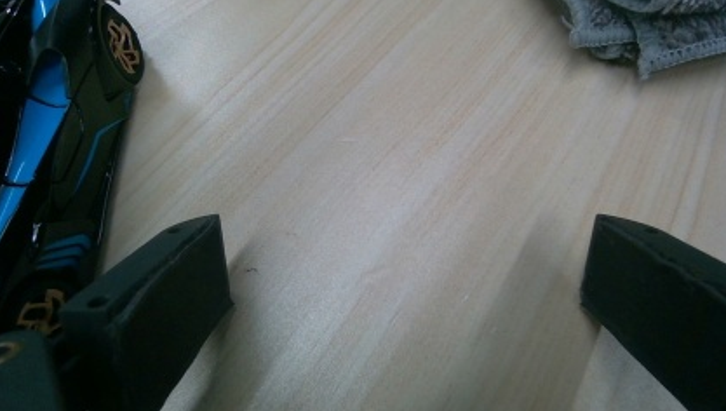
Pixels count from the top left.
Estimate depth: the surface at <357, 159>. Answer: 0.118 m.
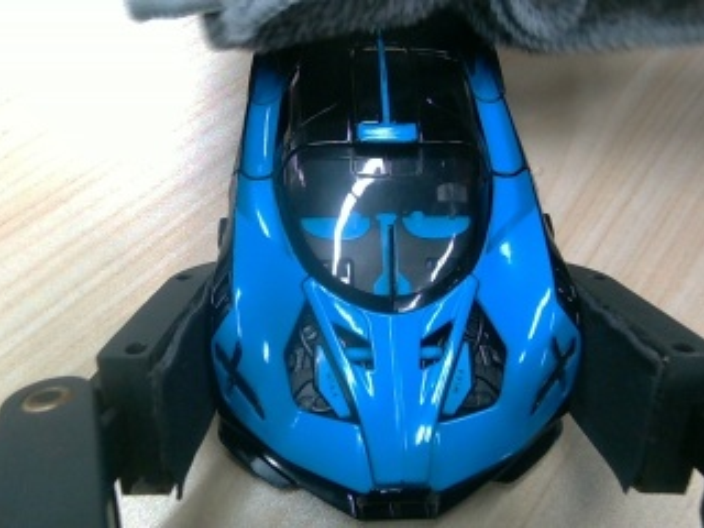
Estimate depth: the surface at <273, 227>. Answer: 0.085 m.
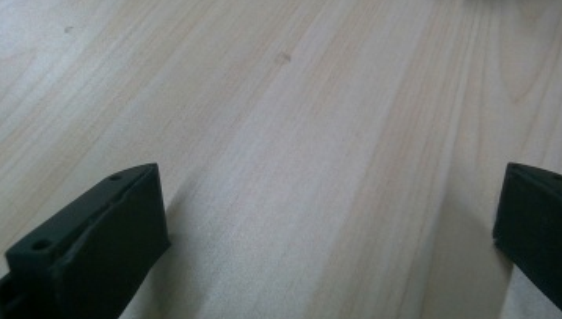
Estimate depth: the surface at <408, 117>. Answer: 0.115 m.
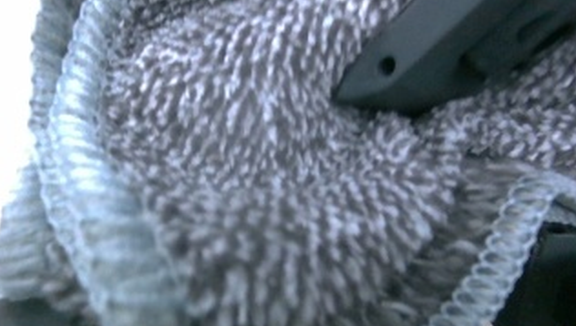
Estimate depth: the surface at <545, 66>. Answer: 0.064 m.
